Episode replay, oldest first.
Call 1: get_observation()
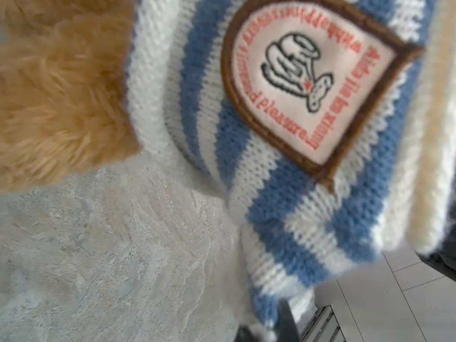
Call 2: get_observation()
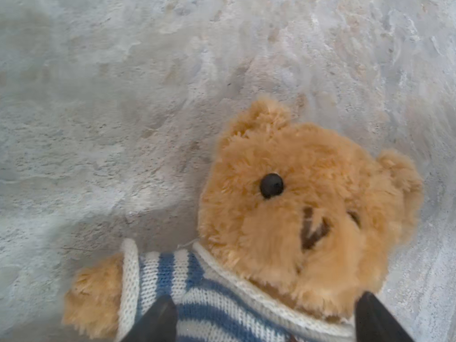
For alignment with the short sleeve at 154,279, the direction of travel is left.
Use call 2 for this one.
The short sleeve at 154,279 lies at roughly 0.16 m from the camera.
